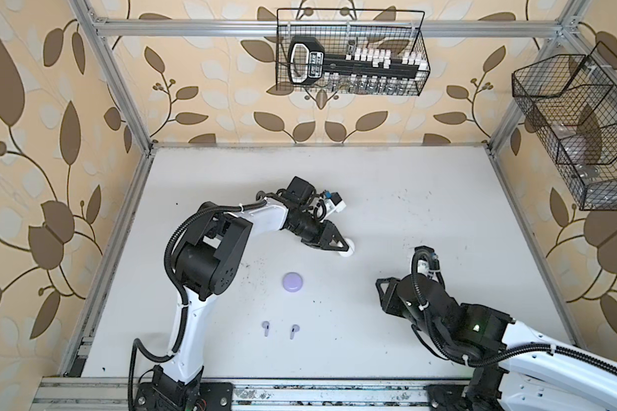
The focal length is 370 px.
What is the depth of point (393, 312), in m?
0.704
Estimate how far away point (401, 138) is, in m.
1.241
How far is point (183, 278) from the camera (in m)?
0.585
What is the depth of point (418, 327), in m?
0.648
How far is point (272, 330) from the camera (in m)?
0.849
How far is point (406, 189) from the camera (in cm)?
110.7
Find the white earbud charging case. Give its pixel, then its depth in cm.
(350, 251), 92.9 cm
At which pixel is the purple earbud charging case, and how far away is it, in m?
(290, 281), 0.917 m
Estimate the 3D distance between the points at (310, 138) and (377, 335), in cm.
66.0
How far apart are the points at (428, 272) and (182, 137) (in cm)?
91.3
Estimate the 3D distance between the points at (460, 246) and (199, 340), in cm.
70.9
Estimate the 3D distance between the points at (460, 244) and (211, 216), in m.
0.711
